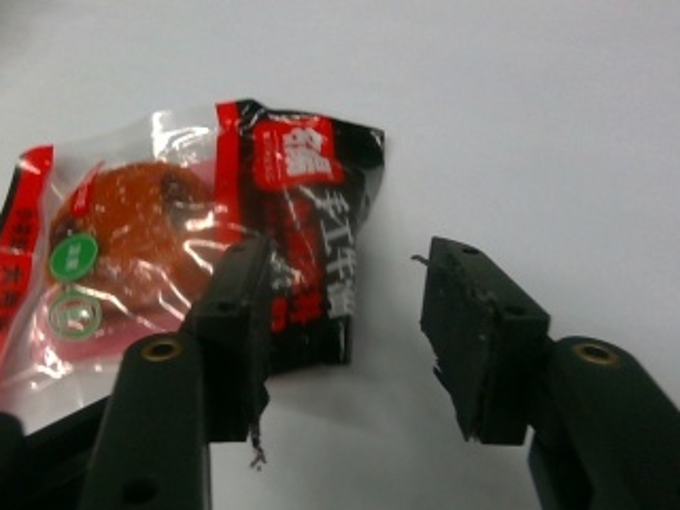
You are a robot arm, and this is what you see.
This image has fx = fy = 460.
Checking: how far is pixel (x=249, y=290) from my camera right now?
approx. 80 millimeters
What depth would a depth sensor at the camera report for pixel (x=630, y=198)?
approx. 180 millimeters
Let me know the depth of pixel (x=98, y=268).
approx. 148 millimeters
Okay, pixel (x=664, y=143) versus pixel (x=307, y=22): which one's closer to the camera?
pixel (x=664, y=143)
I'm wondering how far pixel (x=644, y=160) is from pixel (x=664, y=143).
approx. 13 millimeters
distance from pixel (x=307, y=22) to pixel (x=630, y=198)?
approx. 177 millimeters
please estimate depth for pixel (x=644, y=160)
approx. 188 millimeters
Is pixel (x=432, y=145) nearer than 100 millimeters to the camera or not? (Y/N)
N
